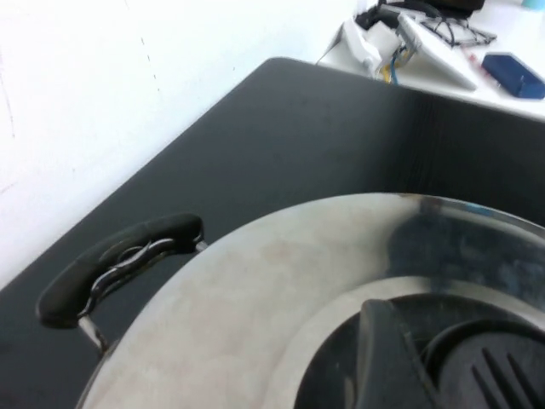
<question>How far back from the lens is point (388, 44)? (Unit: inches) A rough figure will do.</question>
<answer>35in</answer>
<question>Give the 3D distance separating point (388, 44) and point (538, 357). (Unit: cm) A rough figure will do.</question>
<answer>84cm</answer>
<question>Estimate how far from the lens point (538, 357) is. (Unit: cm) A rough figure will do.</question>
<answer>11cm</answer>
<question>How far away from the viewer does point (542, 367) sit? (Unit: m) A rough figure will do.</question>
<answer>0.11m</answer>
